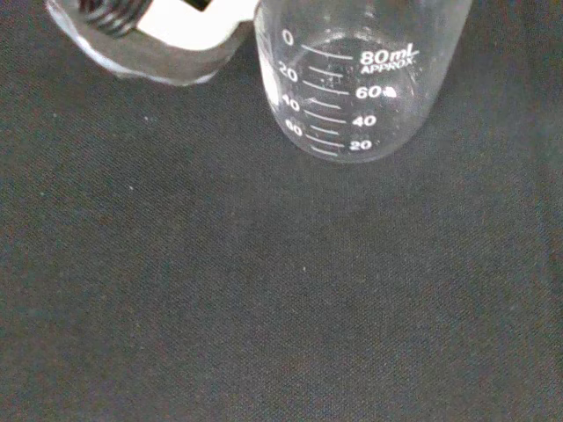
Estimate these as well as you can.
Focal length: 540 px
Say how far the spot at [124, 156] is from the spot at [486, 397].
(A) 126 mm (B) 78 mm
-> A
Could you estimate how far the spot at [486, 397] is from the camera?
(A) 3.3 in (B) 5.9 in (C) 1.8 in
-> B
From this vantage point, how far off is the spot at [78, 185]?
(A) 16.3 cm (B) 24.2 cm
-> A
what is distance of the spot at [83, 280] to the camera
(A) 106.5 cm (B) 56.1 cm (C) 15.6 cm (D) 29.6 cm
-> C
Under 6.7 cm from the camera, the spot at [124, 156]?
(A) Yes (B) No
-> B
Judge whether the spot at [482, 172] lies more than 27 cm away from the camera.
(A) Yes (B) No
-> B
